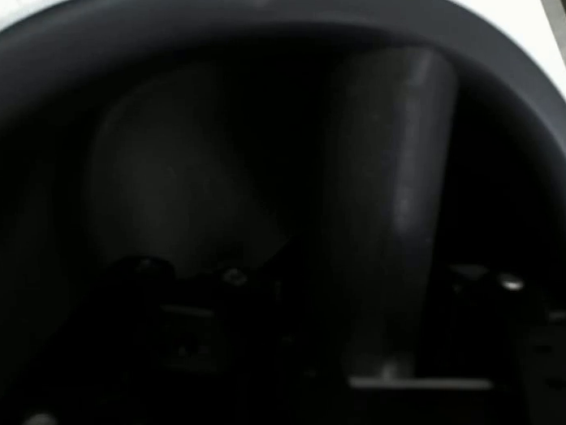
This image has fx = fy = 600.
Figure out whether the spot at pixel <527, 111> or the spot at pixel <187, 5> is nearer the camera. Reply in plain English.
the spot at pixel <187, 5>

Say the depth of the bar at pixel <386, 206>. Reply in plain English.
I'd say 0.123 metres.

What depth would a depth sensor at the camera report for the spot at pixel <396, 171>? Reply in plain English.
It's 0.122 metres away.

